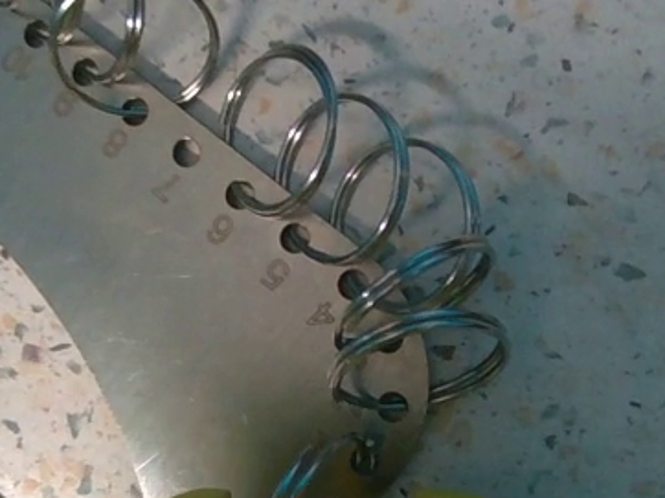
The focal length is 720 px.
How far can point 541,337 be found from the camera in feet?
0.319

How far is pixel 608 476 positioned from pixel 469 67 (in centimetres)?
5.8

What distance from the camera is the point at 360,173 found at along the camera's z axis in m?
0.101

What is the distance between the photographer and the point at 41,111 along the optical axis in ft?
0.355

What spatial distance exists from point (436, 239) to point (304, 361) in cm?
2.5

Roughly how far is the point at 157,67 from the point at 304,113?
0.024 metres

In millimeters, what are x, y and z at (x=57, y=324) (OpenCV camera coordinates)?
(-42, 11, 107)

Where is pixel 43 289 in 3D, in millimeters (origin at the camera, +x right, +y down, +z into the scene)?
(-44, 6, 108)

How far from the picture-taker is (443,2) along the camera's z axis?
10.0cm

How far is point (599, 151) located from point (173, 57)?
0.062 m

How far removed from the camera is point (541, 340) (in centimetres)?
9.7

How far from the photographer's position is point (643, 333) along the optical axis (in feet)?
0.313

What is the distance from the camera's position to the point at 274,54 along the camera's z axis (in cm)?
10.2

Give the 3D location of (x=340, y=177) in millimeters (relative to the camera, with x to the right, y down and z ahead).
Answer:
(1, -10, 102)

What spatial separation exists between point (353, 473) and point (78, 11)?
0.078 metres

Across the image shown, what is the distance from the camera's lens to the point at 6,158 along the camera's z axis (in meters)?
0.109

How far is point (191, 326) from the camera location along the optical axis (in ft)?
0.341

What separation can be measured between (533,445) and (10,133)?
0.089m
